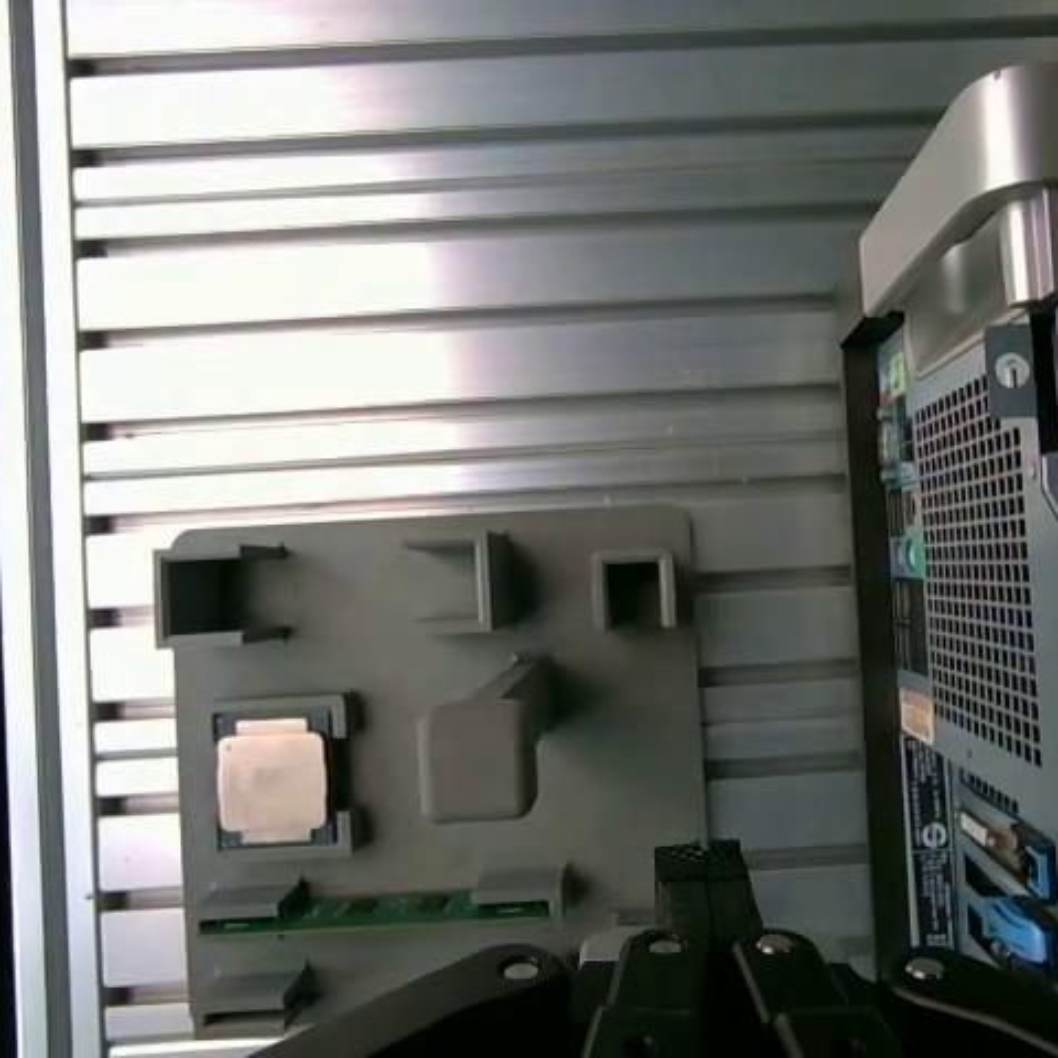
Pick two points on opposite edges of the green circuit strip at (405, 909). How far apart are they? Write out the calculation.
Actual size ≈ 13.3 cm
Edges: (205, 922), (546, 901)
Size in pixels = √((546 − 205)² + (922 − 901)²) = 342 px
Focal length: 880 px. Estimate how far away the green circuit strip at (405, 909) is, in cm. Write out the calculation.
Depth = focal length × actual size / size in pixels = 880 × 13.3 / 342 = 34.2 cm
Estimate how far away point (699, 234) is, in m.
0.380
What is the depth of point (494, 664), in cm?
36.7
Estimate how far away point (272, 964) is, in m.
0.359
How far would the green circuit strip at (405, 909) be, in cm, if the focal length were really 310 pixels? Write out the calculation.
Depth = focal length × actual size / size in pixels = 310 × 13.3 / 342 = 12.1 cm
